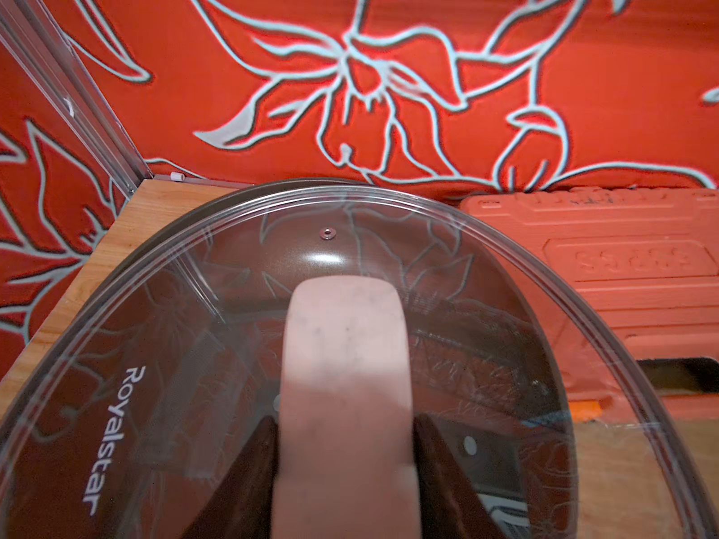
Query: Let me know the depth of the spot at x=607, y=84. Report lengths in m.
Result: 0.274 m
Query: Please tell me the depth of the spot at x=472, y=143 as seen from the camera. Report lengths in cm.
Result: 32.9 cm
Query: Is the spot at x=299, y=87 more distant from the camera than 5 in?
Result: yep
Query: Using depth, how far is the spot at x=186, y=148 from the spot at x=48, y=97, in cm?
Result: 13.0 cm
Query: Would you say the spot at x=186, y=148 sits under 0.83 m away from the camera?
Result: yep
